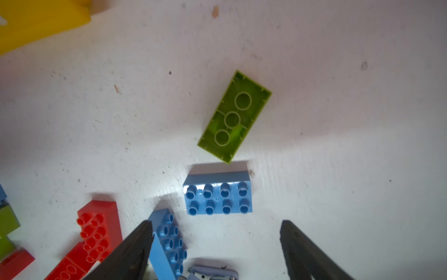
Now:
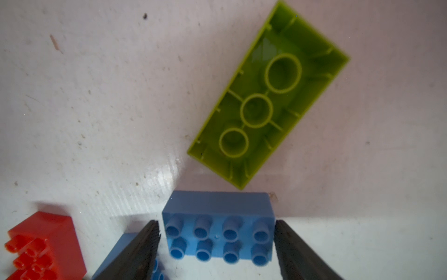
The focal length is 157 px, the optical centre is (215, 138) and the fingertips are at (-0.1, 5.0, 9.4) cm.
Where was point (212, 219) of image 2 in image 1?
[213, 187]
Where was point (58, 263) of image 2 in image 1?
[108, 235]
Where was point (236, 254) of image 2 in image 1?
[230, 207]
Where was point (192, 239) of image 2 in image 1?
[202, 202]
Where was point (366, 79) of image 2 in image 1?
[293, 99]
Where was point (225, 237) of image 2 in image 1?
[222, 195]
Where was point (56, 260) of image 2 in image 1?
[108, 232]
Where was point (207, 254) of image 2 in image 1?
[212, 209]
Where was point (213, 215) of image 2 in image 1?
[214, 184]
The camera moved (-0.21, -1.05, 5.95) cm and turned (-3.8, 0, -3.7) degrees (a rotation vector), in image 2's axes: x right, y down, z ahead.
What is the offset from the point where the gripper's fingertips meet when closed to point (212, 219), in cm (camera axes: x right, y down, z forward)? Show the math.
In image 1: (213, 187)
Lens distortion: small
With the camera's turn undone = (213, 187) rotated by (3.8, 0, 3.7) degrees = (210, 176)
Parallax in y = 176 - 219 = -43 px
Pixels from centre = 176 - 138 = 38 px
Depth = (focal length * move down - pixels from centre * move ahead) / parallax = (157 * (-1.05) - 38 * 5.95) / (-43) = (-164.85 - 226.1) / (-43) = -390.95 / (-43) = 9.1 cm
Right of the camera: about -0.2 cm
Down from the camera: about 4.4 cm
From the fingertips = (right, down, depth) - fingertips = (-0.2, 4.4, 9.1) - (-0.1, 5.0, 9.4) = (-0.1, -0.6, -0.3) cm
Between the fingers? yes
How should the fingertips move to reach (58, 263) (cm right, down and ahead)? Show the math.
In image 1: (108, 235)
Lens distortion: small
With the camera's turn undone = (108, 235) rotated by (3.8, 0, 3.7) degrees = (106, 214)
Parallax in y = 214 - 263 = -49 px
Pixels from centre = 214 - 138 = 76 px
Depth = (focal length * move down - pixels from centre * move ahead) / parallax = (157 * (-1.05) - 76 * 5.95) / (-49) = (-164.85 - 452.2) / (-49) = -617.05 / (-49) = 12.6 cm
Right of the camera: about -12.7 cm
Down from the camera: about 9.4 cm
From the fingertips = (right, down, depth) - fingertips = (-12.7, 9.4, 12.6) - (-0.1, 5.0, 9.4) = (-12.6, 4.4, 3.2) cm
Between the fingers? no
